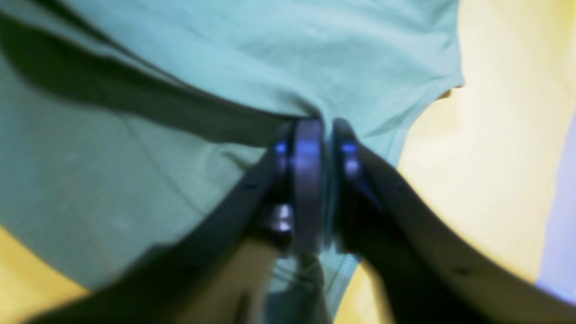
distance from camera to pixel x=276, y=56? Give it in inches.
Answer:
6.1
Range to pixel x=452, y=141? Give it in inches.
Answer:
9.2
When you look at this photo, can you tell me which of the two, pixel x=543, y=106 or pixel x=73, y=257, is positioned farther away from the camera that took it?
Answer:
pixel x=543, y=106
How far away from the viewer does pixel x=477, y=98 sit? Give it in inches.
Answer:
9.7
